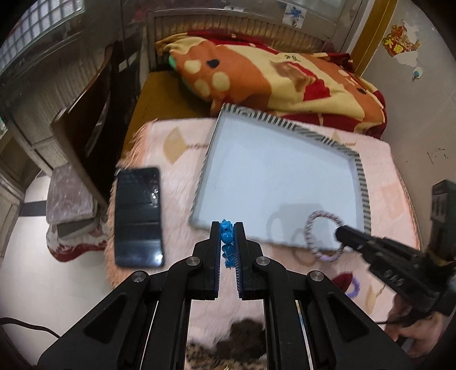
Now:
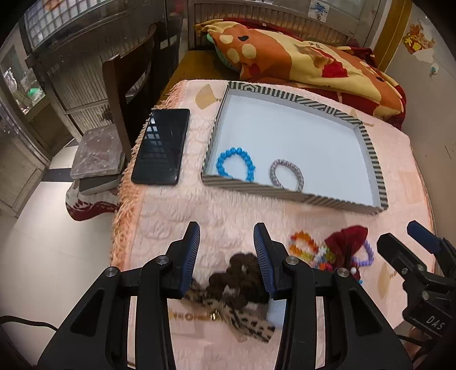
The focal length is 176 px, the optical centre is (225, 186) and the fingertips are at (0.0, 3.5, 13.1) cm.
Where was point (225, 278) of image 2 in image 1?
[230, 344]
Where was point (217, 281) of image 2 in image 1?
[223, 347]
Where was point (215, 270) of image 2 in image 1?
[219, 336]
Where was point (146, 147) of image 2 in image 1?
[121, 218]
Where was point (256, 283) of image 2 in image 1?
[258, 343]
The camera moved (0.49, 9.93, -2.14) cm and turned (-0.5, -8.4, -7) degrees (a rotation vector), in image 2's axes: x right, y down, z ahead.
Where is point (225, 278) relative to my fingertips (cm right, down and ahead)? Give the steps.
In image 1: (230, 344)
Lens distortion: too large to triangulate
Depth ≈ 17.8 cm
Right of the camera ≈ 0.0 cm
Down from the camera ≈ 10.4 cm
Offset = (right, down, depth) - fingertips = (0.0, 10.4, 17.8) - (0.0, 3.5, 13.1) = (0.0, 6.9, 4.7) cm
Would the fingertips close on that exact spot? no
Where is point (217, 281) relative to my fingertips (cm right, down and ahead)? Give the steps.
In image 1: (223, 347)
Lens distortion: too large to triangulate
Depth ≈ 17.9 cm
Right of the camera ≈ -1.0 cm
Down from the camera ≈ 10.8 cm
Offset = (right, down, depth) - fingertips = (-1.0, 10.8, 17.9) - (0.0, 3.5, 13.1) = (-1.0, 7.3, 4.8) cm
Would the fingertips close on that exact spot? no
